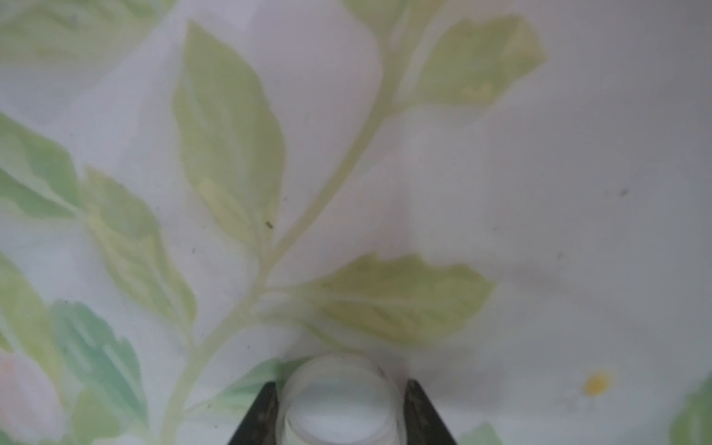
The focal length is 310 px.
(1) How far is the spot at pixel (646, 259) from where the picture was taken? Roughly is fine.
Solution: Around 8 cm.
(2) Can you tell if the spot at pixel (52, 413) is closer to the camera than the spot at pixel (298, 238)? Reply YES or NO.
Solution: NO.
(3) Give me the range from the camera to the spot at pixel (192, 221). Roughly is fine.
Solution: Around 8 cm.
